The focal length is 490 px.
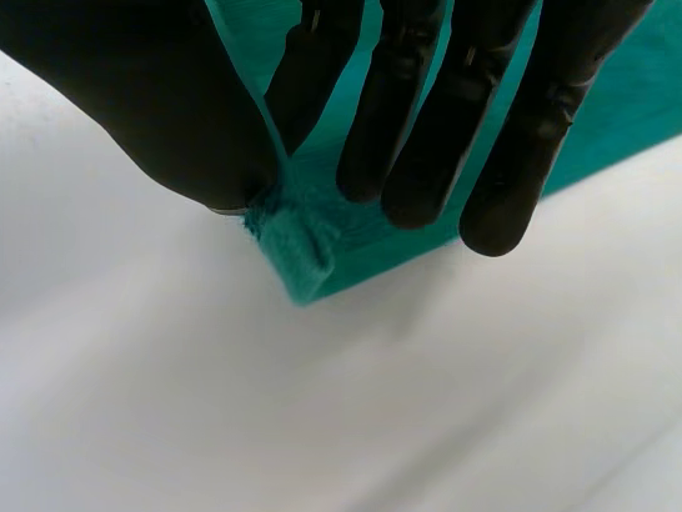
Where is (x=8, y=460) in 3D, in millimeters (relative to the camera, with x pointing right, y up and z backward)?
(-130, -80, -193)

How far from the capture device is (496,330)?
239 mm

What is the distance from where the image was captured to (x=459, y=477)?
0.224 m

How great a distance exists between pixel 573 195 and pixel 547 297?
5.9 cm

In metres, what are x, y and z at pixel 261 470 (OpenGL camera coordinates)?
(-0.033, -0.090, -0.209)

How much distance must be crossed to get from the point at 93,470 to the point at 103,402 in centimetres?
2.6

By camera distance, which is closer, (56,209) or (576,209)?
(56,209)

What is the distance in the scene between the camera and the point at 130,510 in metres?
0.198

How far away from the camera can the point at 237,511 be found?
0.205 metres

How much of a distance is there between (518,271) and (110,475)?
20.4 centimetres

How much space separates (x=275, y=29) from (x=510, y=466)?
23.7 centimetres

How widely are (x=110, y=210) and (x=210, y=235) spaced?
0.045 metres

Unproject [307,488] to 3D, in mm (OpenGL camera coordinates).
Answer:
(-14, -99, -212)

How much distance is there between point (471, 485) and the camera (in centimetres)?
22.5

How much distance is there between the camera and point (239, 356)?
215mm

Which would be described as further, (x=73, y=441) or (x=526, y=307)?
(x=526, y=307)

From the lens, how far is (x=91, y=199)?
215mm

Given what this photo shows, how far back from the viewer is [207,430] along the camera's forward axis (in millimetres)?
208

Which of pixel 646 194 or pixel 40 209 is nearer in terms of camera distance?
pixel 40 209

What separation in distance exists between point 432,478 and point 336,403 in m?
0.055

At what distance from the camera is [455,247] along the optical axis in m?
0.243
